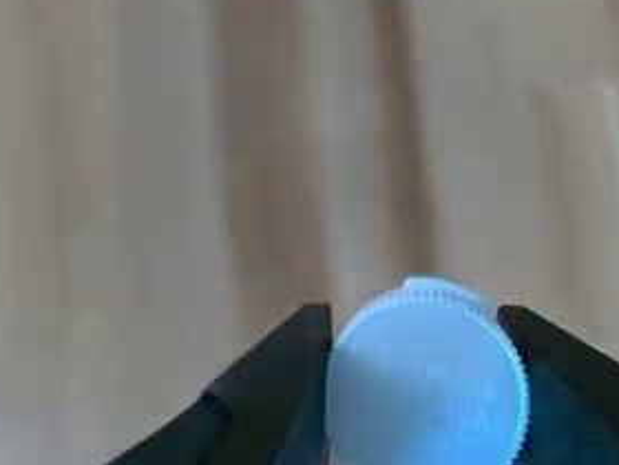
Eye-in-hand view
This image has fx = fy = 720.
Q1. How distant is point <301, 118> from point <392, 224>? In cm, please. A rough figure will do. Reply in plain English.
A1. About 6 centimeters apart.

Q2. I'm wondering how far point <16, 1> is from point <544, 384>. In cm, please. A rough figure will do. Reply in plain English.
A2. Around 32 centimeters.

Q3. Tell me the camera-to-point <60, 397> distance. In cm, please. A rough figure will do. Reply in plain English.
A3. The depth is 29 centimeters.

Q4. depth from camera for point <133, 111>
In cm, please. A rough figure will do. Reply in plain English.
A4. Close to 31 centimeters.

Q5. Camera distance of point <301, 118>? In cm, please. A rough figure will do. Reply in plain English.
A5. Roughly 31 centimeters.

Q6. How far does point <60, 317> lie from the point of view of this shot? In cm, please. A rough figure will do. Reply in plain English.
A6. 30 centimeters, roughly.

